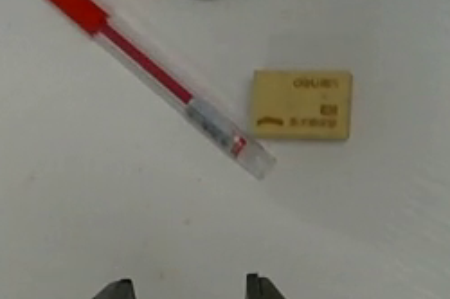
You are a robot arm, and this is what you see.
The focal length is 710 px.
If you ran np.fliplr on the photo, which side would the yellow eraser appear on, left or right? Left
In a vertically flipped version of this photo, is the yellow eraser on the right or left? Right
